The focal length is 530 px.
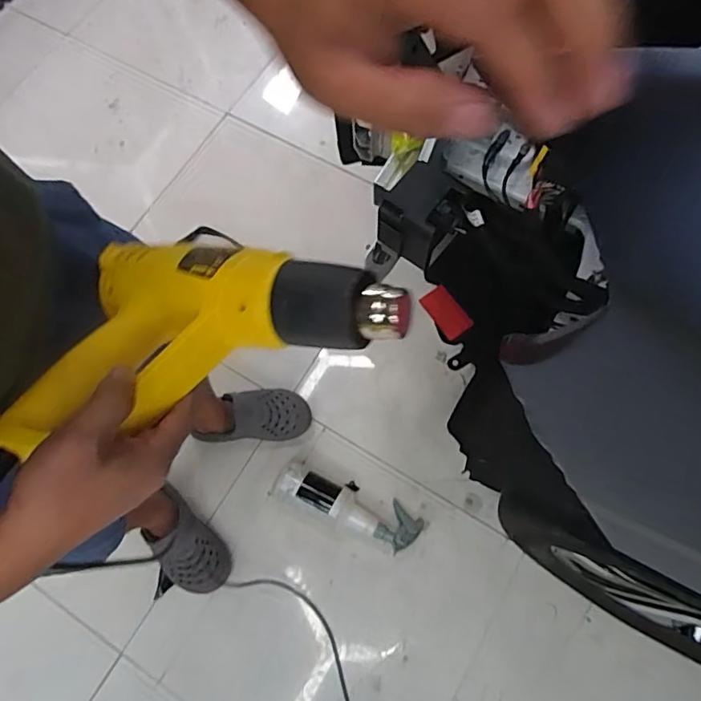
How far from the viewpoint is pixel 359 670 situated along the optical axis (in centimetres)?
107.4

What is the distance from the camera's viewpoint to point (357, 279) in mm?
361

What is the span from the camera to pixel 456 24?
0.534 ft

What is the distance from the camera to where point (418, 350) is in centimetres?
127.3

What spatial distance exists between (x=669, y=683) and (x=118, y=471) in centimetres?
115.7

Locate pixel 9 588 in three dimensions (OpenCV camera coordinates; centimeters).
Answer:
(-19.7, 13.7, 30.7)

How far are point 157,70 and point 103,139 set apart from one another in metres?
0.28

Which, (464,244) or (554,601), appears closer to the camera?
(464,244)

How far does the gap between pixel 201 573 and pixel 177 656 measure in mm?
202

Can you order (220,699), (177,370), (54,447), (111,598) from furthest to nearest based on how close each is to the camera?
(111,598), (220,699), (177,370), (54,447)

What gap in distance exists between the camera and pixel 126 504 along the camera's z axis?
329 mm

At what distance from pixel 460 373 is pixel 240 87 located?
3.359 ft

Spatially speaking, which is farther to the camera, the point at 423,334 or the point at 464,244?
the point at 423,334

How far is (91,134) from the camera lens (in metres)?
1.53

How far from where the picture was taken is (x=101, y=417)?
31.4 cm

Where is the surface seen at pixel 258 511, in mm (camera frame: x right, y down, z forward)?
(-196, 343, 1140)

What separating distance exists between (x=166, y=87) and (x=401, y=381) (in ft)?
3.66

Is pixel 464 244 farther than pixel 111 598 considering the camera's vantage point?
No

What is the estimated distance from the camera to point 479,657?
106.8 centimetres

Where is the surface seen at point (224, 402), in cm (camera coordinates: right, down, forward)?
(-27.2, 11.2, 115.1)

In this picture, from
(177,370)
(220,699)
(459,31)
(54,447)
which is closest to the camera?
(459,31)

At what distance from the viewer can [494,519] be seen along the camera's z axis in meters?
1.13

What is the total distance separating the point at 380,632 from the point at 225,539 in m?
0.37
